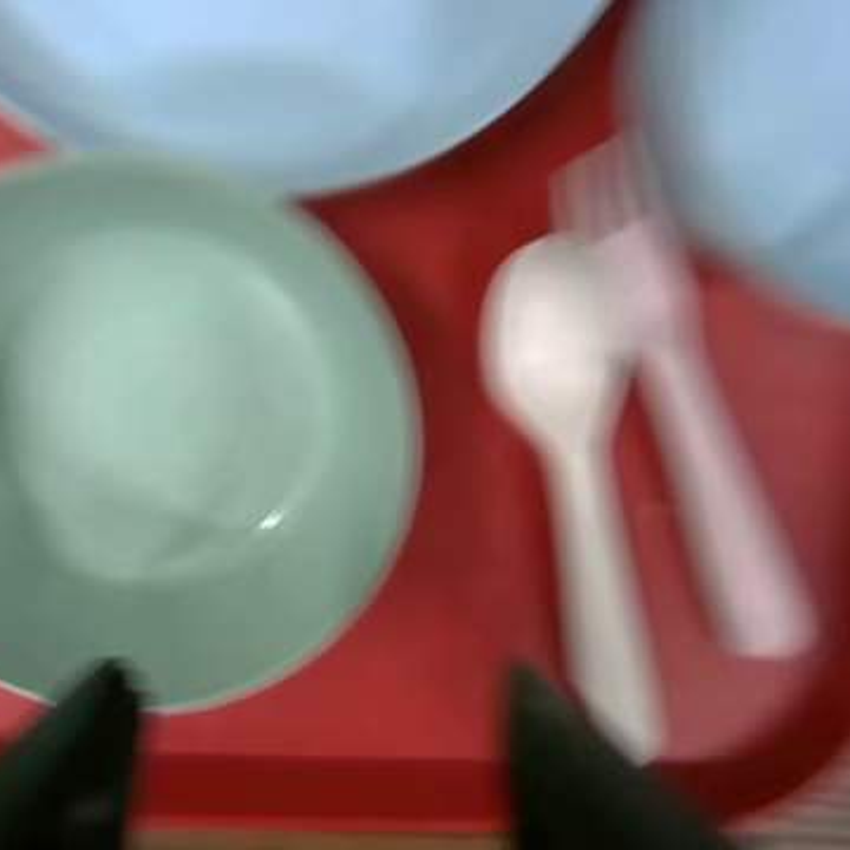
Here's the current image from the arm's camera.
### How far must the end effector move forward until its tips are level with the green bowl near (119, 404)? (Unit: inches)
4.2

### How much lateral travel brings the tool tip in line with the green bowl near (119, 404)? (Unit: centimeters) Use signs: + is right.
-5.2

